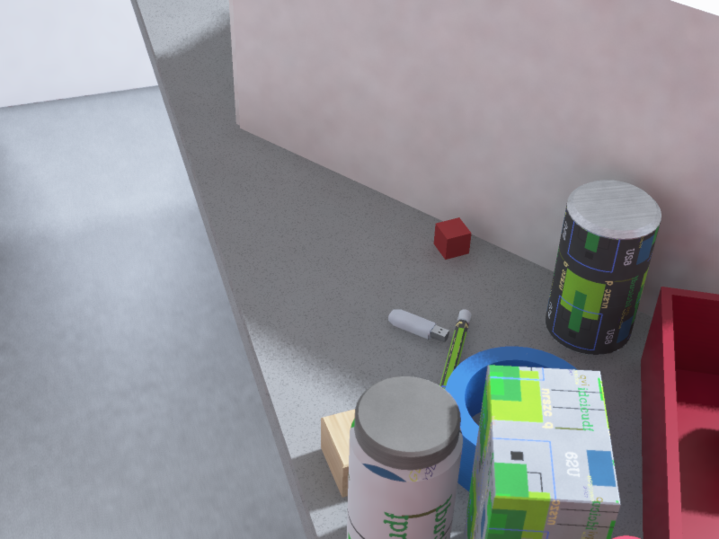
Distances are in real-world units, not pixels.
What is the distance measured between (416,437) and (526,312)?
0.293m

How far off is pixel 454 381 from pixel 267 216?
0.280 m

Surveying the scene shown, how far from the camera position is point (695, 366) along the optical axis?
81.3 centimetres

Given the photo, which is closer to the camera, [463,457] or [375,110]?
[463,457]

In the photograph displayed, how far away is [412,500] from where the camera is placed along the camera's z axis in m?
0.609

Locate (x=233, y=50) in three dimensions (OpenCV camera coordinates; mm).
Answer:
(-115, -200, 1001)

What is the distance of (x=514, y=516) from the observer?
1.797 feet

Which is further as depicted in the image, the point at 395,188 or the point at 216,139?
the point at 216,139

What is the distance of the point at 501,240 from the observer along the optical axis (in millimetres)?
919

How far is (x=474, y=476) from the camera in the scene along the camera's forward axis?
2.128 feet

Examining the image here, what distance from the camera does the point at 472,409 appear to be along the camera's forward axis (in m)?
0.775

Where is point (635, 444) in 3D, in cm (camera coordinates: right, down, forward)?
(19.3, 12.2, 76.7)

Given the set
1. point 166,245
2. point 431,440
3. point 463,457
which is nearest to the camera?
point 431,440

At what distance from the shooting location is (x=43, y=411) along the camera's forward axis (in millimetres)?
1770

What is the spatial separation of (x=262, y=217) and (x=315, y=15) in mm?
176

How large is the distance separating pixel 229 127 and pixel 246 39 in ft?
0.339

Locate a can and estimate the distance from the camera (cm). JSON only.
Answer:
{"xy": [601, 266], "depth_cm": 76.9}

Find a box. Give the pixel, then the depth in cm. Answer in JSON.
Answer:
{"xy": [542, 457], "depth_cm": 55.7}

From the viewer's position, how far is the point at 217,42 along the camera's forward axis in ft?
3.838
